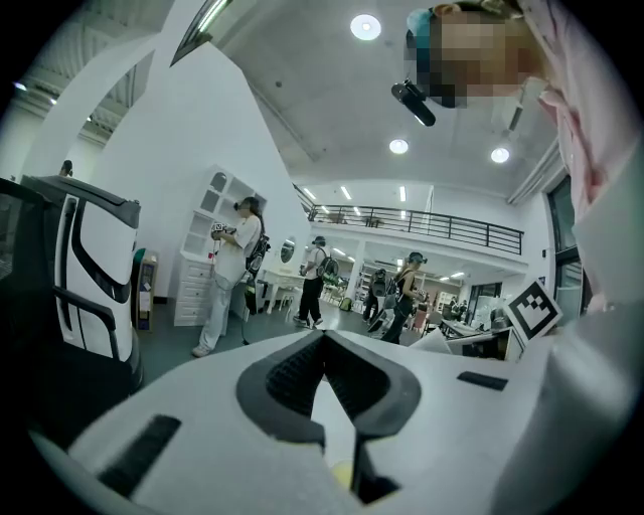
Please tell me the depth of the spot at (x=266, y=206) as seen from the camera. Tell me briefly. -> From where the picture was taken, the spot at (x=266, y=206) is about 2.33 m away.
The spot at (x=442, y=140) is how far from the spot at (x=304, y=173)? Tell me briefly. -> As the crow flies, the spot at (x=304, y=173) to the spot at (x=442, y=140) is 5.58 m.
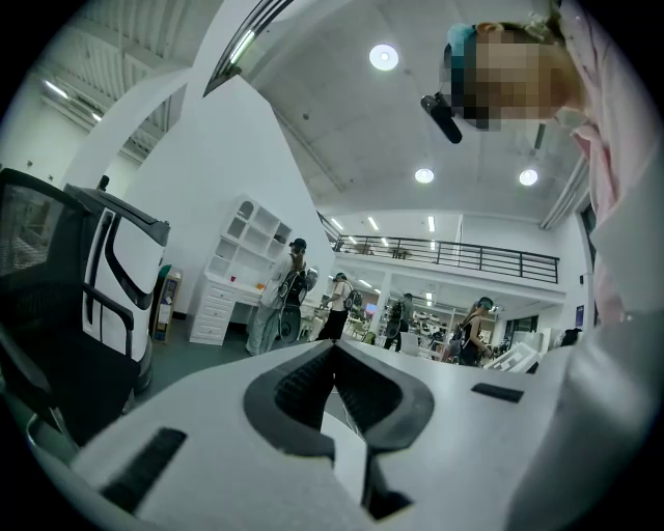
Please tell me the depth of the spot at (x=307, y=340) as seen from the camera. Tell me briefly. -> From where the picture was taken, the spot at (x=307, y=340) is about 2.92 m away.
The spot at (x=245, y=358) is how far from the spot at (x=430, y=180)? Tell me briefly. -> As the crow flies, the spot at (x=430, y=180) to the spot at (x=245, y=358) is 5.75 m.
